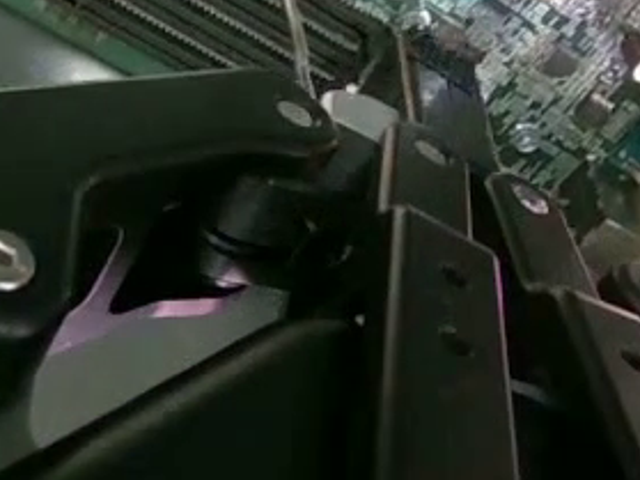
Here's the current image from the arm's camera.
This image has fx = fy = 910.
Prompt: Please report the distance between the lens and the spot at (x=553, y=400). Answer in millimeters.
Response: 97 millimeters, roughly.

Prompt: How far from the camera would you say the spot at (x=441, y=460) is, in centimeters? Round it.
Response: 7 centimeters or so.

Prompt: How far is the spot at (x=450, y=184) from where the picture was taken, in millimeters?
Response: The spot at (x=450, y=184) sits about 120 millimeters away.

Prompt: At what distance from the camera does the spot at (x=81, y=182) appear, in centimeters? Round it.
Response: That's 9 centimeters.

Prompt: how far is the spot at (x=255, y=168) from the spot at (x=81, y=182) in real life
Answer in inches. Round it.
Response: That's roughly 1 inch.

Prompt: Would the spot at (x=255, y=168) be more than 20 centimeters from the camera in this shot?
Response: No.

